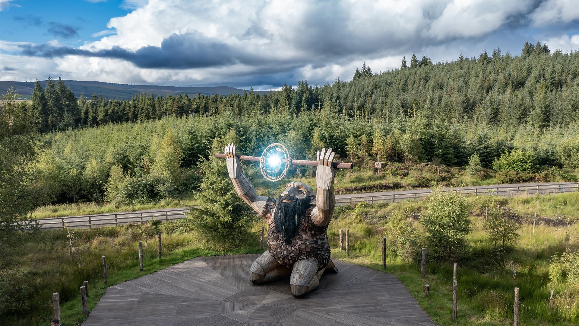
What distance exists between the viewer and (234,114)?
2168 inches

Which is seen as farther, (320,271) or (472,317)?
(320,271)

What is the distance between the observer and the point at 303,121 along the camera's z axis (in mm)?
34594

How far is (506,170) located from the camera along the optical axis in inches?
1233

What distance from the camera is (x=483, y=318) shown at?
7820mm

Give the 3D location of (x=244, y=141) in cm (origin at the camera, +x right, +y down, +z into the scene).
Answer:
(-450, -217, 3288)

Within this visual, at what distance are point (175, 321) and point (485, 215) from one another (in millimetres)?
16683

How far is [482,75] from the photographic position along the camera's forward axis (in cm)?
7300

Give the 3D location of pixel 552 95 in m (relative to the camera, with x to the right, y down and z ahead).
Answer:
(45.04, -11.60, 56.88)

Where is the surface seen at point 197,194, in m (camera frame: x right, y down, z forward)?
(-3.63, 1.23, 13.08)

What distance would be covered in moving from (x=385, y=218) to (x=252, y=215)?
9.51m

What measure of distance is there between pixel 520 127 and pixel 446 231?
1883 inches

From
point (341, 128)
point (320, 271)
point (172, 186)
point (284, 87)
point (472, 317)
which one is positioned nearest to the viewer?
point (472, 317)

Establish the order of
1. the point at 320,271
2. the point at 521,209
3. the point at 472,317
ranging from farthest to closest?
the point at 521,209 > the point at 320,271 > the point at 472,317

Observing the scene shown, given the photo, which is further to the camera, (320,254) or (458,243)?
(458,243)

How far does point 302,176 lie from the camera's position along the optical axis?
29828 mm

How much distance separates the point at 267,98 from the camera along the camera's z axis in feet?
211

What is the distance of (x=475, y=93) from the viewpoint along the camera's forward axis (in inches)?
2488

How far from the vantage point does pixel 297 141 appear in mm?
29656

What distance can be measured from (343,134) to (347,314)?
27859 mm

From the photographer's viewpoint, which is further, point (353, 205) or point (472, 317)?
point (353, 205)

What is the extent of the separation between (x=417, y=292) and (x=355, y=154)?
26076mm

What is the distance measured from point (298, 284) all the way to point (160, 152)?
23.1 metres
